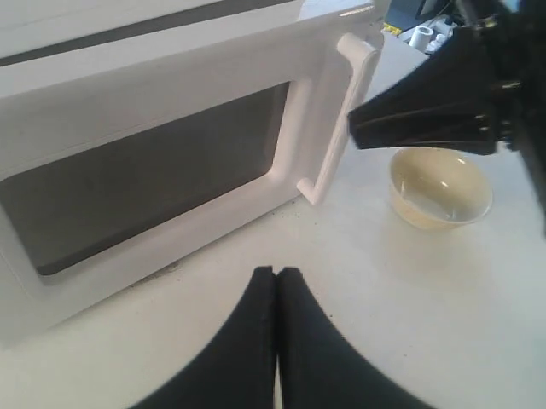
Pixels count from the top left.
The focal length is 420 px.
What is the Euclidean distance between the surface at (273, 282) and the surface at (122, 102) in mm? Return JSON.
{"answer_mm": 186}

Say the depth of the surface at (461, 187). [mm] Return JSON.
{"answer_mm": 555}

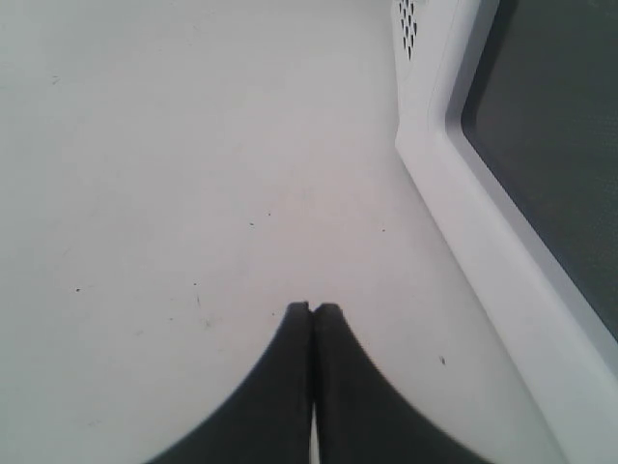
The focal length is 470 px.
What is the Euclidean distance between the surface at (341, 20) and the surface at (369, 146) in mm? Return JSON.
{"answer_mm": 267}

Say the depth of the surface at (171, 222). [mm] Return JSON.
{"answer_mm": 322}

